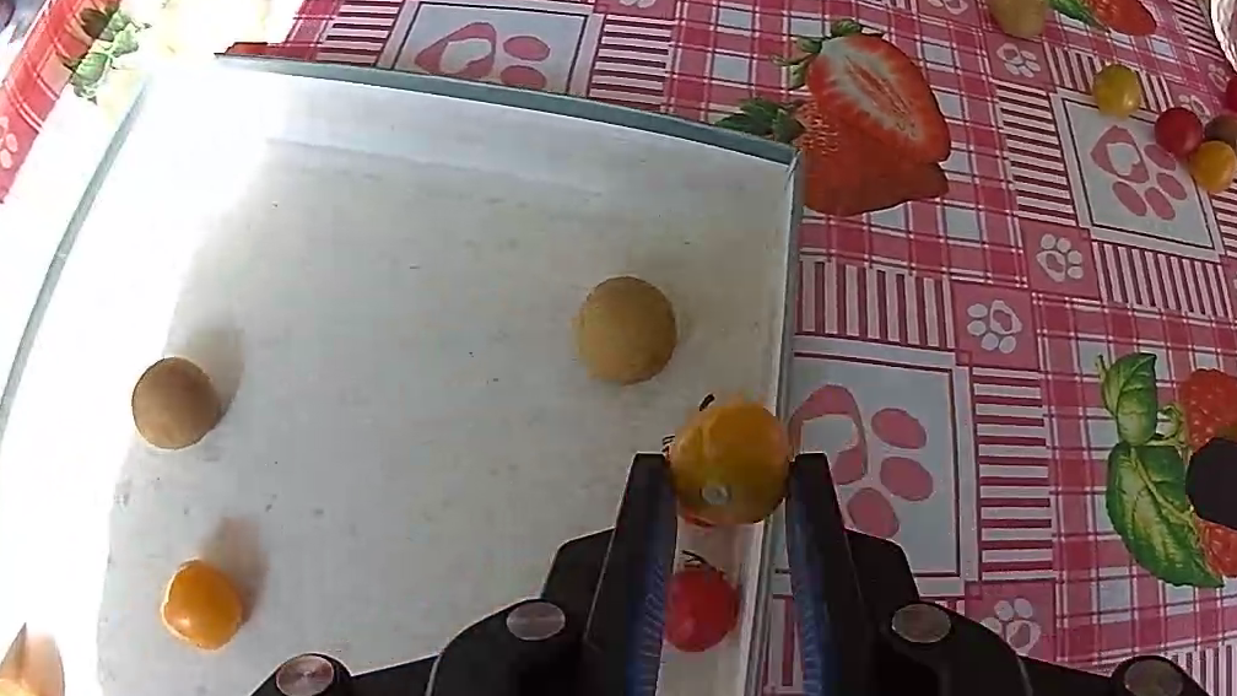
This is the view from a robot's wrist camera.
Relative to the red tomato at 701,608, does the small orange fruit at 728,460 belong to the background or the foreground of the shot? the foreground
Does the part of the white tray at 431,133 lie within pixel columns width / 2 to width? no
